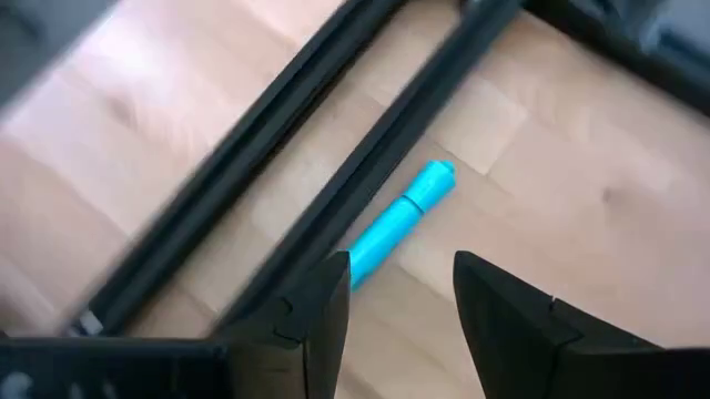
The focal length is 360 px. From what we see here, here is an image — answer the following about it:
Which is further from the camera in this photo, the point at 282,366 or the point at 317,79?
the point at 317,79

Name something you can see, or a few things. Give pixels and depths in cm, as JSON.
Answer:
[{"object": "black frame rail", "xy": [372, 165], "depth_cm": 17.7}, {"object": "teal marker", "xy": [402, 222], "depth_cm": 17.4}]

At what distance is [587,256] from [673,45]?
121 mm

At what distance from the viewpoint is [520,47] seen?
0.21 metres

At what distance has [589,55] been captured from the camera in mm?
206

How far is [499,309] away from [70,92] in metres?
0.25

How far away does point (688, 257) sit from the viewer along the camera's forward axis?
0.18m

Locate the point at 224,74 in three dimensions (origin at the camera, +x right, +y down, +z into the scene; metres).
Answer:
(-0.077, -0.075, 0.208)

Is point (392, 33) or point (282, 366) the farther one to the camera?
point (392, 33)

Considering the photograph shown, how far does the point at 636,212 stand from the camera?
0.19 m

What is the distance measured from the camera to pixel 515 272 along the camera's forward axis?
0.18 metres

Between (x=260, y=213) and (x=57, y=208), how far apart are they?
0.371ft

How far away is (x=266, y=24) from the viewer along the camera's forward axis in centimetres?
21.3

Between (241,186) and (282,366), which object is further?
(241,186)

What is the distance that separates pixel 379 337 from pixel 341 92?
134mm

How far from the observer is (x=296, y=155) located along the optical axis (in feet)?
0.65

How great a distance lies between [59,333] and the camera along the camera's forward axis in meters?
0.17

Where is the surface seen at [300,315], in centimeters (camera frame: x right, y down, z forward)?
(-1.1, 2.2, 7.1)
